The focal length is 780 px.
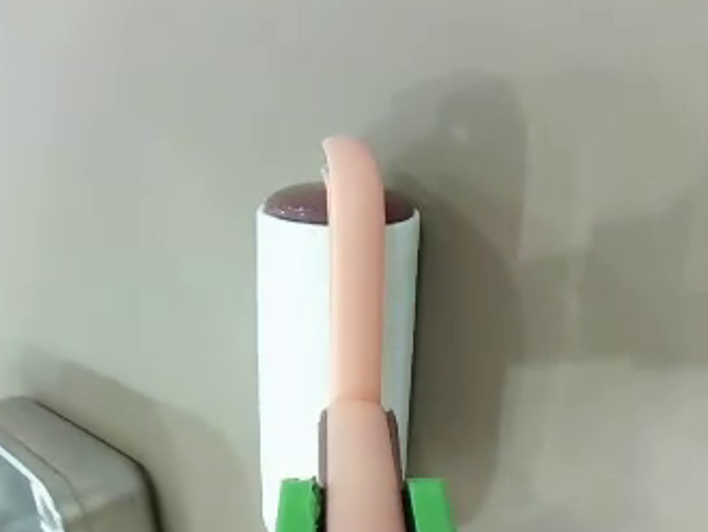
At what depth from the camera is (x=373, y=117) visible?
23.3cm

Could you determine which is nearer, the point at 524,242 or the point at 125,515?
the point at 524,242

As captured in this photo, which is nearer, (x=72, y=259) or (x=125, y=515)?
(x=125, y=515)

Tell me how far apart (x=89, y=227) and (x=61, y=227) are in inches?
1.33

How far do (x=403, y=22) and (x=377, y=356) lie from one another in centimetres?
9.9

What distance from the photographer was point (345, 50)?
0.235m

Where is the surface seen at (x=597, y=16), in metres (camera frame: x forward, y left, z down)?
(0.178, -0.058, -0.062)

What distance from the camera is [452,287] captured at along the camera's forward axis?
0.733 ft

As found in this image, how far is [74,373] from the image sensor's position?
1.364 ft

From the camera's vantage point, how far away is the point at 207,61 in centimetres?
28.3

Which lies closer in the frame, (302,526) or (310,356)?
(302,526)

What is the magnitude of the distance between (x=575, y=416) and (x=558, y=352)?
0.060 ft

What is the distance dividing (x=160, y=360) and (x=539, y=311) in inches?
7.80

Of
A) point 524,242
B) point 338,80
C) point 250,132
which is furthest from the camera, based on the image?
point 250,132

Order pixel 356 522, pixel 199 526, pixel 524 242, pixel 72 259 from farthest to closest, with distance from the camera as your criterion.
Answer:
pixel 72 259, pixel 199 526, pixel 524 242, pixel 356 522

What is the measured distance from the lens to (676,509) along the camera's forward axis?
184mm

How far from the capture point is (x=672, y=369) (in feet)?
0.590

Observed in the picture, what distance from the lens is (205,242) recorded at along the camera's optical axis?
304 millimetres

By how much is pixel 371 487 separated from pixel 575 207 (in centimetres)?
9.0

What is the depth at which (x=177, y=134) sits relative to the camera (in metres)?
0.305

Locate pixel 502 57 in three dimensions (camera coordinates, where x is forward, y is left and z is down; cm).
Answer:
(19.9, -3.8, -5.5)

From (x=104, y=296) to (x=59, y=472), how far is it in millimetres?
89

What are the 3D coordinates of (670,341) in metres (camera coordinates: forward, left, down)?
(0.180, -0.077, 0.018)
